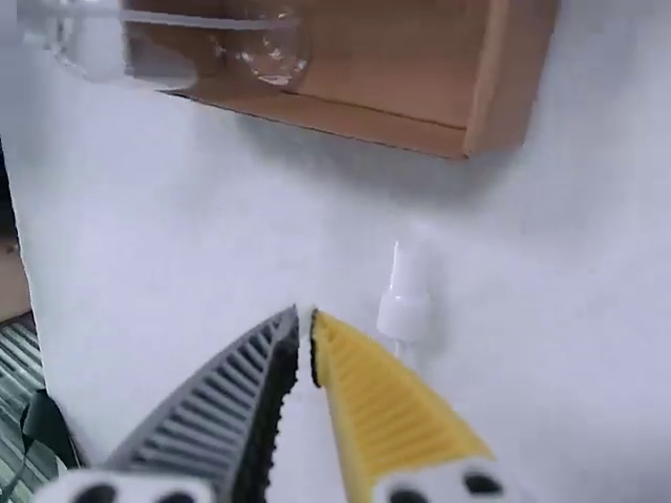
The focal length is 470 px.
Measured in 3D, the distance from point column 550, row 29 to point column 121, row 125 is 273 mm.
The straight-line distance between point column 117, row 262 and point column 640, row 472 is 354 mm.
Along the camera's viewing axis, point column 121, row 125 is 321 mm out.
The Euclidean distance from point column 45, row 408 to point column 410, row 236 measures 509 mm.
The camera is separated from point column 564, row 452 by 194 mm.
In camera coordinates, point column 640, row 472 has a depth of 178 mm.
